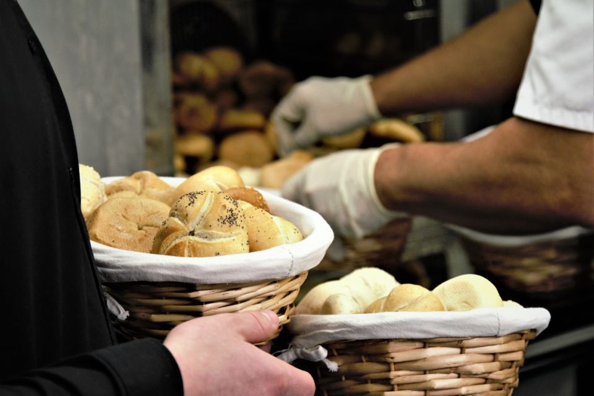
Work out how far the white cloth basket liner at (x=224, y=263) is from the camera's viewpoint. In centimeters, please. 108.1 centimeters
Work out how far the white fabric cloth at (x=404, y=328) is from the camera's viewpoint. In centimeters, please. 113.8 centimeters
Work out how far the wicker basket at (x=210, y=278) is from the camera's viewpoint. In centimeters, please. 108.4 centimeters
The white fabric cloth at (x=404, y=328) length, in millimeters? 290 millimeters
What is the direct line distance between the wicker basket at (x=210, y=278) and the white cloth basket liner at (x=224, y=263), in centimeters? 2.1 centimeters
